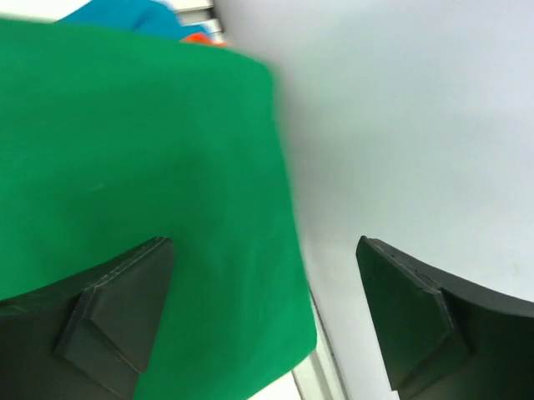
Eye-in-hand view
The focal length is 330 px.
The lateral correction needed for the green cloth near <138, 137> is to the left.
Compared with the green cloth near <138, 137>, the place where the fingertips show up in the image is lower.
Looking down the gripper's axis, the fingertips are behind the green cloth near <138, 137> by 4.6cm.
